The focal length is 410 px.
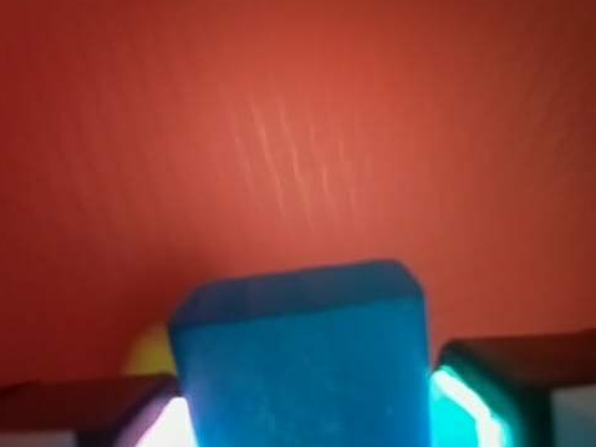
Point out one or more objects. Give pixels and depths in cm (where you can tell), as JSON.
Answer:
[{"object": "blue block", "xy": [302, 401]}, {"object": "tray floor", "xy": [310, 115], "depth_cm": 15.3}]

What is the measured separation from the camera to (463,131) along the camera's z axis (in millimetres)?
161

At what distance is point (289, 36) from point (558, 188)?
0.125 metres

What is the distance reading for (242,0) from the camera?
14.8cm

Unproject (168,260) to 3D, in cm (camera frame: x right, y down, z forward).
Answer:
(-4.7, 1.3, 14.9)

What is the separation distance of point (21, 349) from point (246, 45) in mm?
136

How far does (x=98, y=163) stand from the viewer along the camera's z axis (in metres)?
0.145

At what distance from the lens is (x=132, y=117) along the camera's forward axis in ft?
0.477

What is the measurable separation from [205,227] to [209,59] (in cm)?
5.9

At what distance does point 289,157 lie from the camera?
153 mm

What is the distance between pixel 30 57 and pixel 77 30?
19 millimetres

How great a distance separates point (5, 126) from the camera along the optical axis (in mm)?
140

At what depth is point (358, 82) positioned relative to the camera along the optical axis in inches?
6.10

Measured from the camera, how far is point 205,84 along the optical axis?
14.8 cm

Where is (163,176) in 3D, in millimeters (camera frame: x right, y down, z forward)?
(-48, -17, 148)
